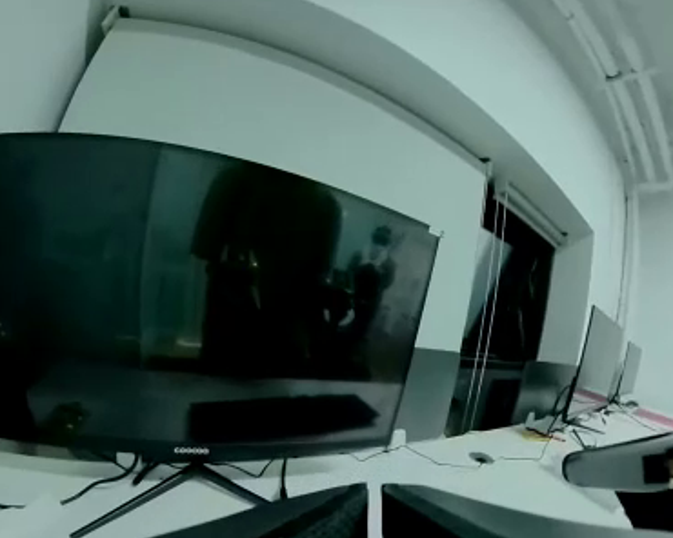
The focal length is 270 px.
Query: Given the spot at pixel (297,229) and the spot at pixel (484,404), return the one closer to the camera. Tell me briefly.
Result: That's the spot at pixel (297,229).
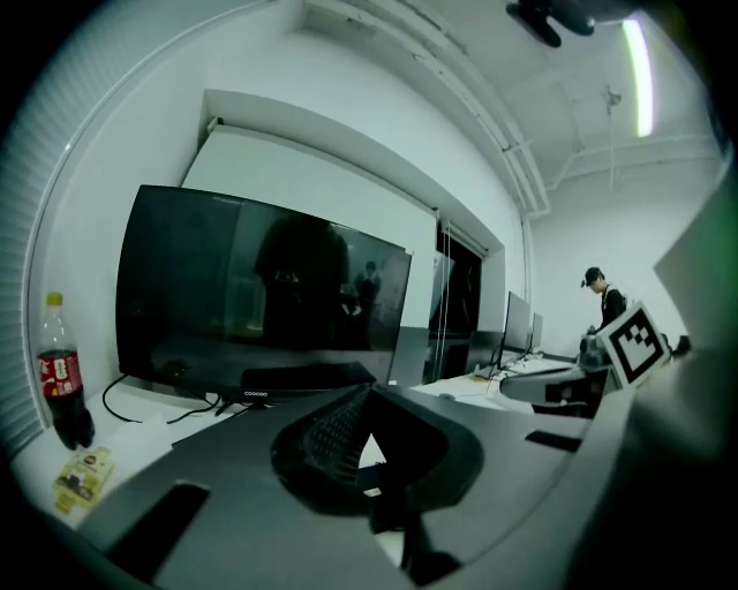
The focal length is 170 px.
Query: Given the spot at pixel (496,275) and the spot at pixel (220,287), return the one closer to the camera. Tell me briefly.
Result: That's the spot at pixel (220,287).
